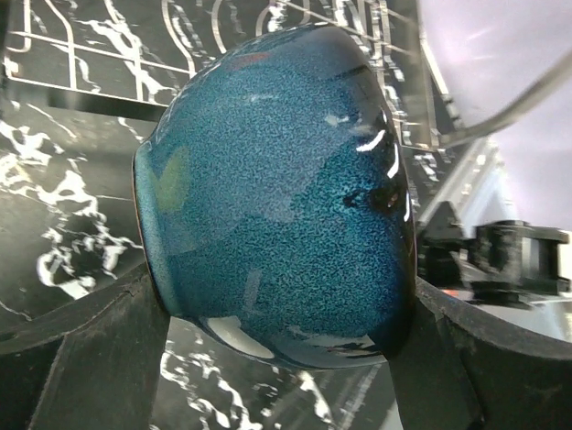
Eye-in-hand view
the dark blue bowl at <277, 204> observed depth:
94 millimeters.
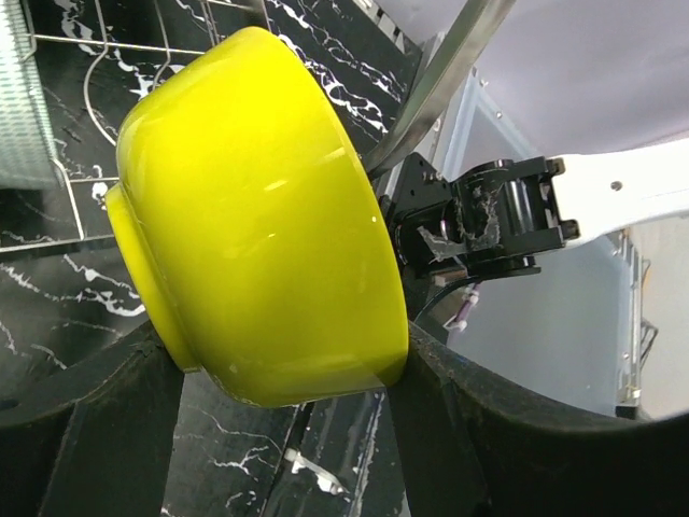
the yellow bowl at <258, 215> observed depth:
93 millimeters.
